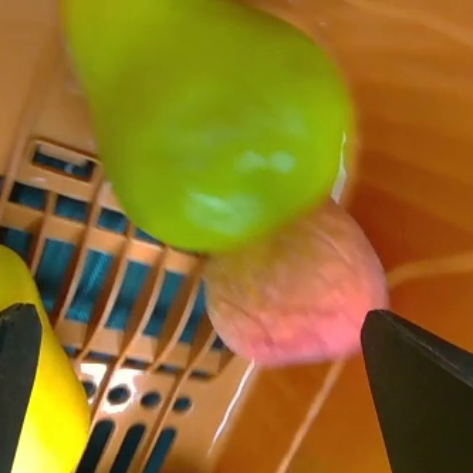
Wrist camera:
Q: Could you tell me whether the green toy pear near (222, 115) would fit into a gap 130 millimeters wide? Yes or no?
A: Yes.
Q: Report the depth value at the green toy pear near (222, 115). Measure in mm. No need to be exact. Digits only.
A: 143
